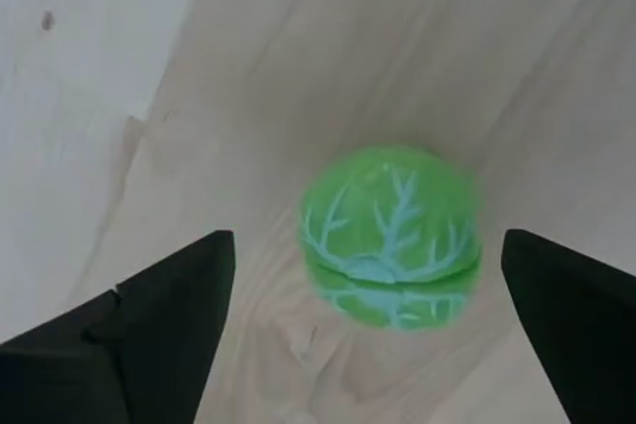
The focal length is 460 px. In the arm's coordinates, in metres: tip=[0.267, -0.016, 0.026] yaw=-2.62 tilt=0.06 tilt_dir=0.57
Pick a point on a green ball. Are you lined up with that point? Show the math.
Green ball: at (389, 233)
Going straight down, the gripper lands at: (373, 254)
Gap right in the image: about 0.003 m
Gap up in the image: about 0.007 m
Image right, in the arm's axes = (cos(yaw), sin(yaw)) = (cos(-2.62), sin(-2.62)) = (-0.867, -0.498)
Image up, in the arm's axes = (-sin(yaw), cos(yaw)) = (0.498, -0.867)
Move = gap right * image right + gap up * image up = 0.003 * (-0.867, -0.498) + 0.007 * (0.498, -0.867) = (0.001, -0.008) m
Target = tip + move = (0.267, -0.016) + (0.001, -0.008) = (0.268, -0.024) m
Length of the move = sqrt(0.001^2 + (-0.008)^2) = 0.008 m
Lined up (within 0.02 m)? 0.008 < 0.02, so yes
